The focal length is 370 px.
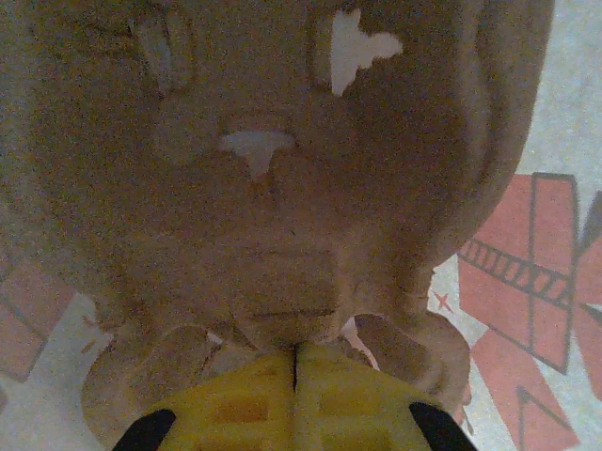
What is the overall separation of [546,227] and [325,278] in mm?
91

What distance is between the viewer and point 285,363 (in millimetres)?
80

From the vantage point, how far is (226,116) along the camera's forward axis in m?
0.082

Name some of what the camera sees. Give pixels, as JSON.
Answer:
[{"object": "carrier", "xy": [283, 188]}]

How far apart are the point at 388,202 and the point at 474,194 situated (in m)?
0.019

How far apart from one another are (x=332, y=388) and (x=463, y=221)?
0.046 meters

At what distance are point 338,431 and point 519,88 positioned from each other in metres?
0.070

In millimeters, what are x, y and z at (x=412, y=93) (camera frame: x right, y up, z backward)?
(24, 28, -78)

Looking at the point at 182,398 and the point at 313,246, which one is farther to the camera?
the point at 313,246

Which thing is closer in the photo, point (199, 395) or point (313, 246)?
point (199, 395)

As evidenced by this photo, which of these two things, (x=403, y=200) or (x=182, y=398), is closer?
(x=182, y=398)

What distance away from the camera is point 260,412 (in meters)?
0.068

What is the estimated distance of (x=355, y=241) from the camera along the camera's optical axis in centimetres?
9.2

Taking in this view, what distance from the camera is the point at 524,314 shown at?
148mm

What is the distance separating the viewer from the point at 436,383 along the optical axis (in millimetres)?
112

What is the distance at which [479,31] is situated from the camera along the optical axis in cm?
6.8

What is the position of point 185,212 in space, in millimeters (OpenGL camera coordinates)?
(-26, 3, -87)

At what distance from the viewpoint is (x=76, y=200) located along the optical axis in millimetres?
79
